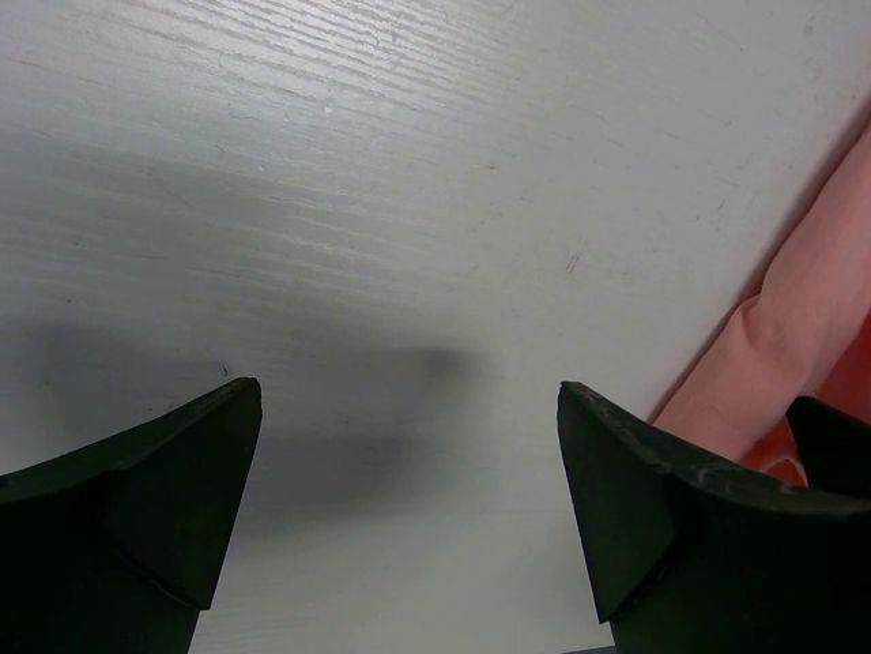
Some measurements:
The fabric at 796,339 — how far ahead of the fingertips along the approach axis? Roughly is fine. 0.06 m.
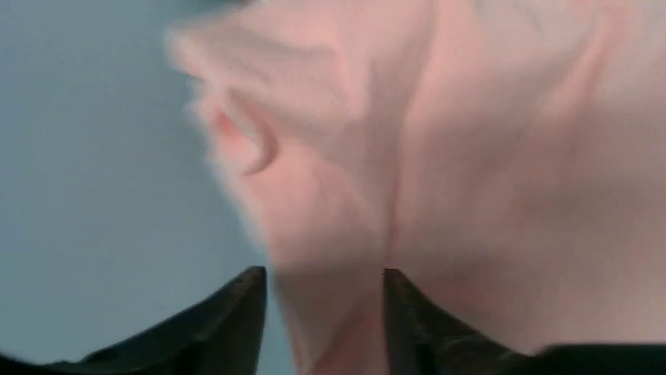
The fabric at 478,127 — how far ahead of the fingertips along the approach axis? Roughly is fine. 0.07 m.
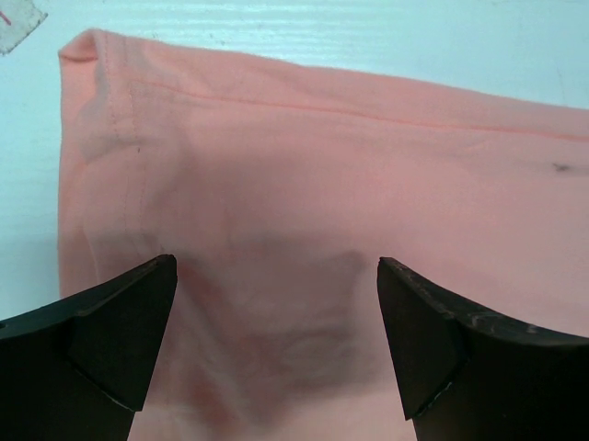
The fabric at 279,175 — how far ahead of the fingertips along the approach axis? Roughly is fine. 0.04 m.
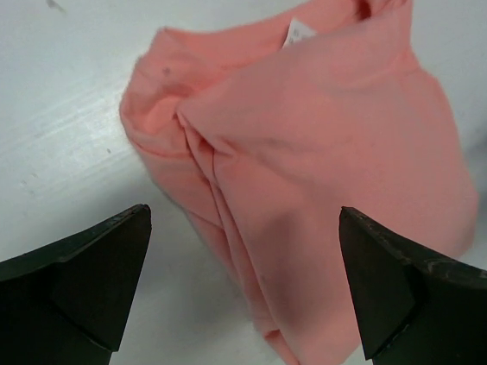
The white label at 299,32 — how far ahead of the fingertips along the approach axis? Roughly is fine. 0.15 m.
